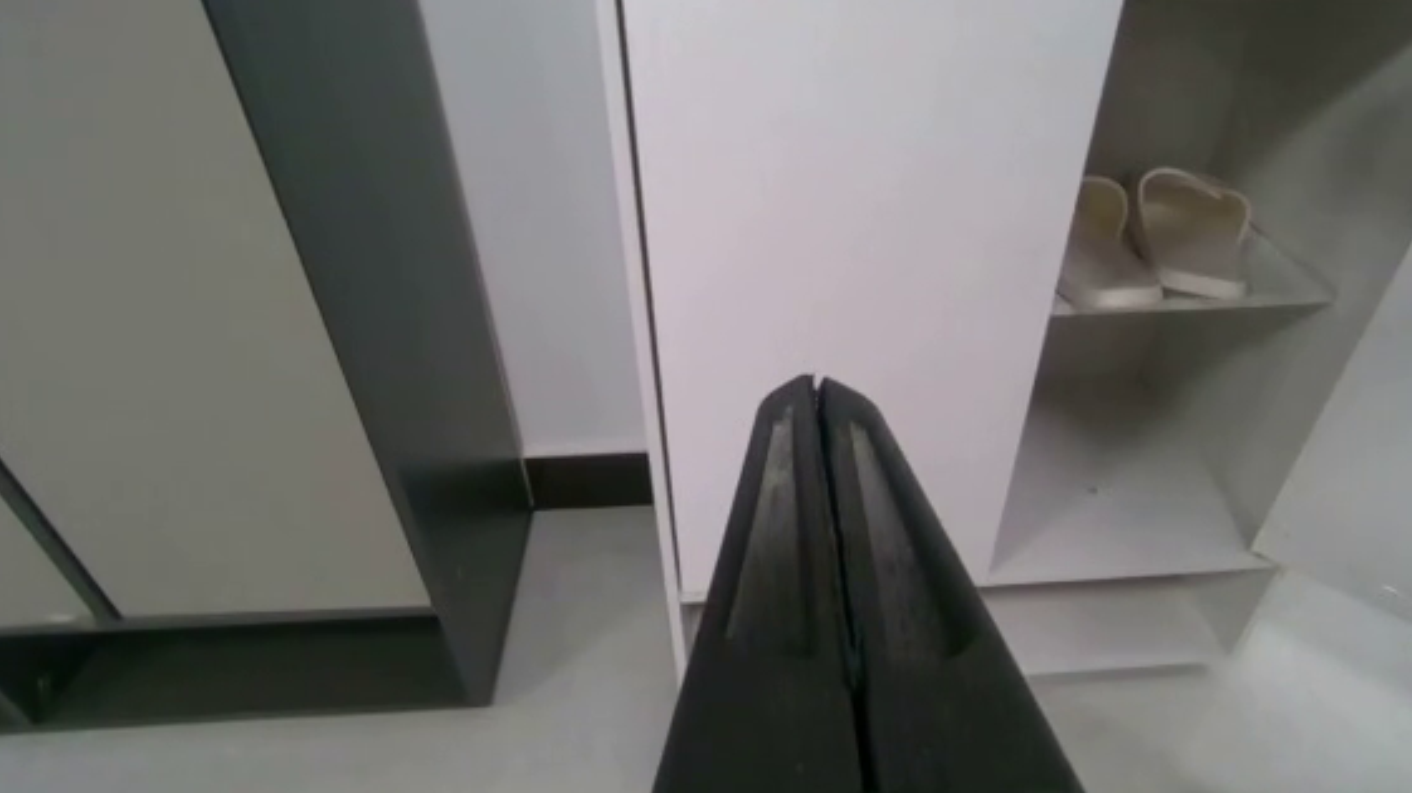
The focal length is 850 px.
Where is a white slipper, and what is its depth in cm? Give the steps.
Pixel: (1191, 215)
Edge pixels: (1132, 231), (1243, 235)
Span in pixels = √((1243 - 1132)² + (235 - 231)²) = 111 px
Actual span ≈ 8.3 cm
Distance from the camera = focal length · actual span / span in pixels = 850 · 8.3 / 111 = 63.6 cm
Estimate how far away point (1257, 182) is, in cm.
66.7
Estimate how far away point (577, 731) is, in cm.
74.1
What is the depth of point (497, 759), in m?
0.723
